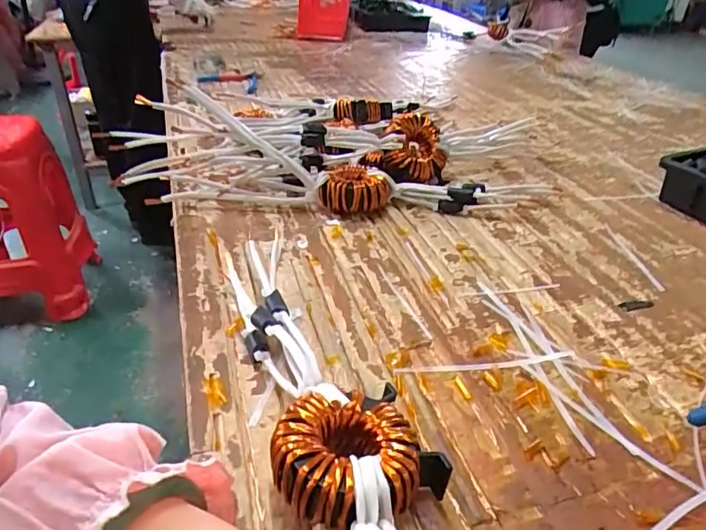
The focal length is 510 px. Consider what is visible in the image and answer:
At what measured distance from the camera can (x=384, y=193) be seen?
25.17 inches

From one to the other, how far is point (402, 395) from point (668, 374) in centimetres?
22.9

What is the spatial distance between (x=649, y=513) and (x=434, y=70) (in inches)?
40.06

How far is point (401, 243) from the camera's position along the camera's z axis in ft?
1.924

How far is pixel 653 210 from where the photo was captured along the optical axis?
669mm

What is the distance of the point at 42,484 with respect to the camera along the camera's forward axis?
0.244 meters

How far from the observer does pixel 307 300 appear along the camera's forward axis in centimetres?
49.7

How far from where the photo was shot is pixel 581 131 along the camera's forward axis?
886 millimetres

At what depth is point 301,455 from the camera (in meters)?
0.301

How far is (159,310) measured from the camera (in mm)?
1521

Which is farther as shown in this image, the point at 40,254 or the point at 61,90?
the point at 61,90

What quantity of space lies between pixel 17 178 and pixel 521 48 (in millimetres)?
1353

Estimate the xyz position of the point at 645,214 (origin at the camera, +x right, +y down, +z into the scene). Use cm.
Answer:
(37.9, -6.5, 66.2)

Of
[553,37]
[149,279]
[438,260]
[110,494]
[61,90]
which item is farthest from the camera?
[61,90]

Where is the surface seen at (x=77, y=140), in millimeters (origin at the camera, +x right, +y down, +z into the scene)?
(-1067, -483, 1977)

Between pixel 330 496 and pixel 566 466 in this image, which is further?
pixel 566 466

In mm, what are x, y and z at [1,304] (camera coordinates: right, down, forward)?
(-975, 110, 1417)

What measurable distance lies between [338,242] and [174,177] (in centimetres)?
25.9

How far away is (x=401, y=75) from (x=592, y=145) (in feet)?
1.535

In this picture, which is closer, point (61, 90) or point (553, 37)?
point (553, 37)

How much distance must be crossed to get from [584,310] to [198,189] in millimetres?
473

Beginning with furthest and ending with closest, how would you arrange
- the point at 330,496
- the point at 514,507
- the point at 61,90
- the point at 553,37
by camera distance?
the point at 61,90, the point at 553,37, the point at 514,507, the point at 330,496

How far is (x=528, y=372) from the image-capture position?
0.424 metres
